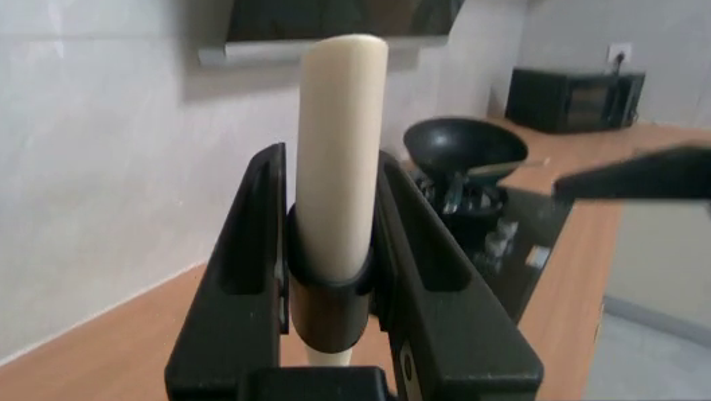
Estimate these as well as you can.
Is the microwave near (573, 98) less than 8.7 cm wide from edge to edge? No.
As the image shows it, is the microwave near (573, 98) left or right of the black wok? Right.
